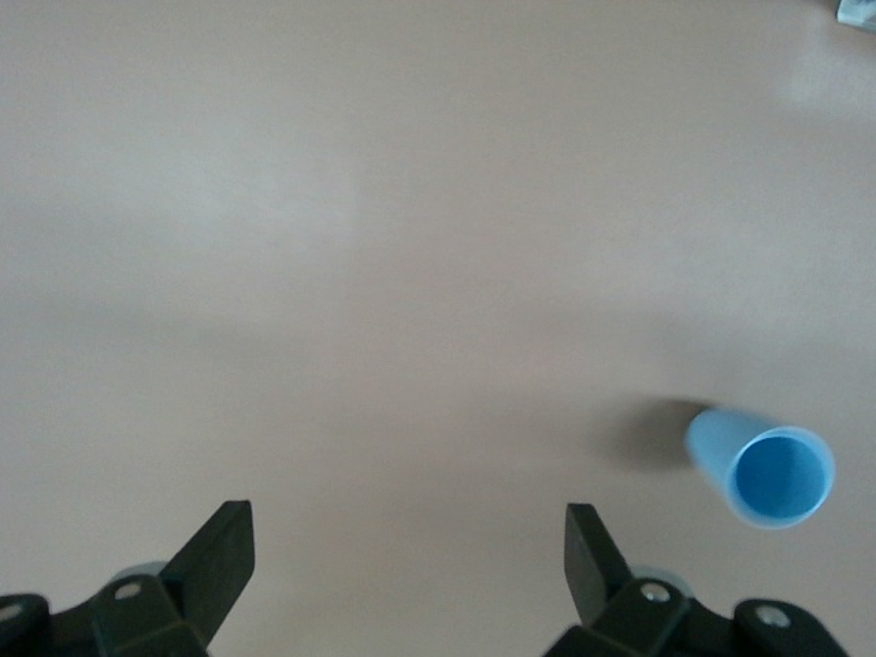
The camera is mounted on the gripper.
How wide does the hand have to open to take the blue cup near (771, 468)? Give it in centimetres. Approximately 7.8 centimetres
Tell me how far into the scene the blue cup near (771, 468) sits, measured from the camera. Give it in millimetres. Approximately 443 millimetres
